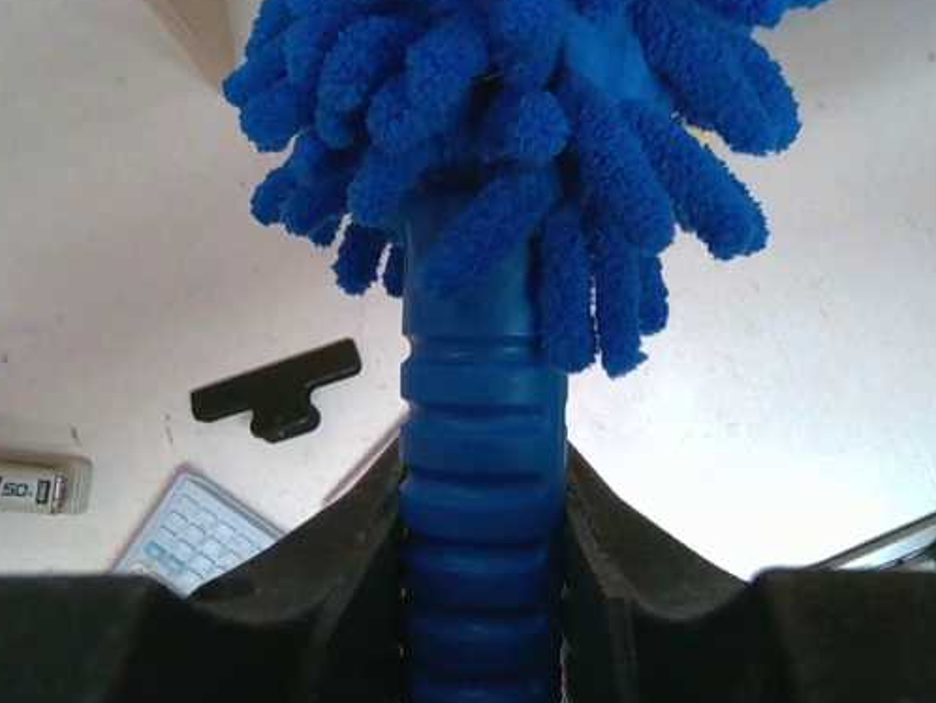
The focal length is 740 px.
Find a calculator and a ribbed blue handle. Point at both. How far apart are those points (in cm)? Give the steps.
Calculator: pixel (198, 532), depth ≈ 41.4 cm
Ribbed blue handle: pixel (482, 437), depth ≈ 10.4 cm
Offset across the image ≈ 18.4 cm
Depth offset = 41.4 - 10.4 = 31.0 cm
Total distance = √(offset across the image² + depth offset²) = √(18.4² + 31.0²) = 36.0 cm
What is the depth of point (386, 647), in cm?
9.5
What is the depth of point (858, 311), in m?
0.439
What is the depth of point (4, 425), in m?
0.433
